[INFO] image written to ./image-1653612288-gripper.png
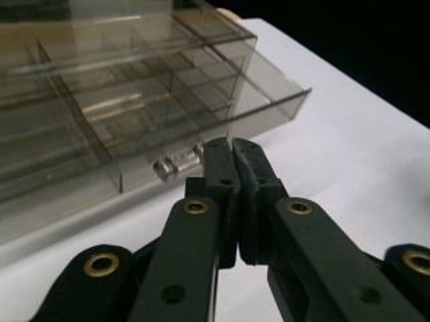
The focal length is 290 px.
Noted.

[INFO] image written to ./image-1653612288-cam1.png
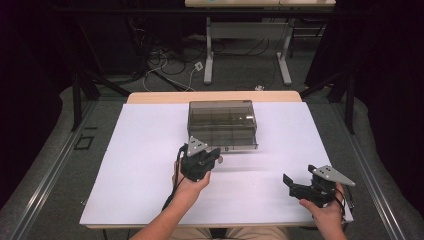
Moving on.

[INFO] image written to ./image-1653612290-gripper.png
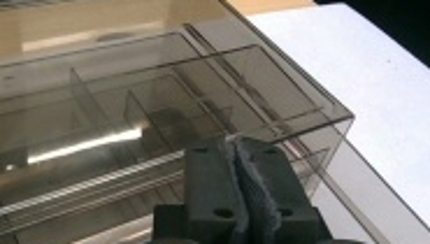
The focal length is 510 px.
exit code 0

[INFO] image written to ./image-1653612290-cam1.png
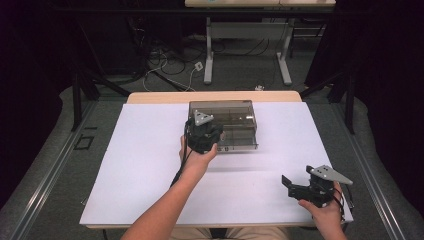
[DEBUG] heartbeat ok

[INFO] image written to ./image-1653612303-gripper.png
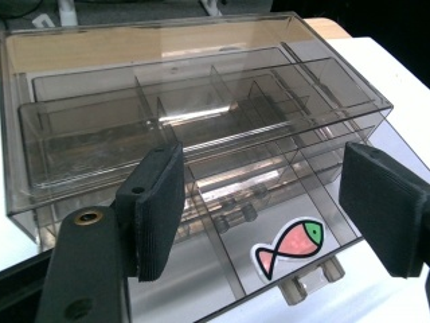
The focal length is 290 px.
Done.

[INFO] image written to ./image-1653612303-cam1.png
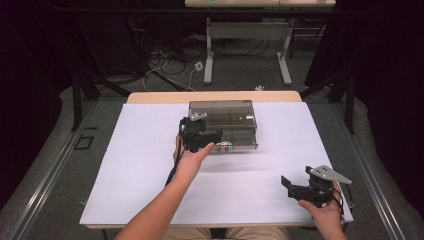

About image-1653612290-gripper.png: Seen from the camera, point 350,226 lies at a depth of 0.23 m.
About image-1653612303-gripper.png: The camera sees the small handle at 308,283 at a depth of 0.14 m.
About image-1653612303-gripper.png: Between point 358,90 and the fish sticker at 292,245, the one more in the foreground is the fish sticker at 292,245.
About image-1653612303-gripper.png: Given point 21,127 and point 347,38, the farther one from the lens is point 347,38.
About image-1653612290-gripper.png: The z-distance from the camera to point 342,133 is 0.23 m.
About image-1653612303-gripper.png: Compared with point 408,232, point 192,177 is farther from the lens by 0.09 m.
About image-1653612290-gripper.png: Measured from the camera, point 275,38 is 0.47 m away.
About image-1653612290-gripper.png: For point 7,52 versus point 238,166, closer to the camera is point 238,166.
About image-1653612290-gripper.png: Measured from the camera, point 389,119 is 0.42 m away.
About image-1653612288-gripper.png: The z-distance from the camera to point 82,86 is 0.18 m.
